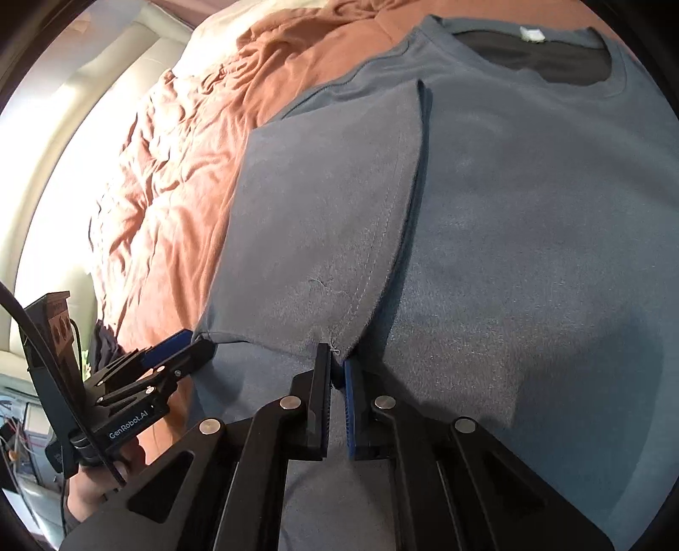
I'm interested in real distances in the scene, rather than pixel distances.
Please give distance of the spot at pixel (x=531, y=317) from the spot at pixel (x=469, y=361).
about 3.4 cm

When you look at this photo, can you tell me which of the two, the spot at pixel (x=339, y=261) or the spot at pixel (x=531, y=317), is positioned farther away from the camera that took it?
the spot at pixel (x=339, y=261)

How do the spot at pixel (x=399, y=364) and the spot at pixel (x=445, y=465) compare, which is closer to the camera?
the spot at pixel (x=445, y=465)

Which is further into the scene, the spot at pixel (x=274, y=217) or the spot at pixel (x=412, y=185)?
the spot at pixel (x=274, y=217)

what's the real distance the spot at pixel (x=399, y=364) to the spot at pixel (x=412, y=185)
about 9.2 cm

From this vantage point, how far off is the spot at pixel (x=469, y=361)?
about 10.3 cm

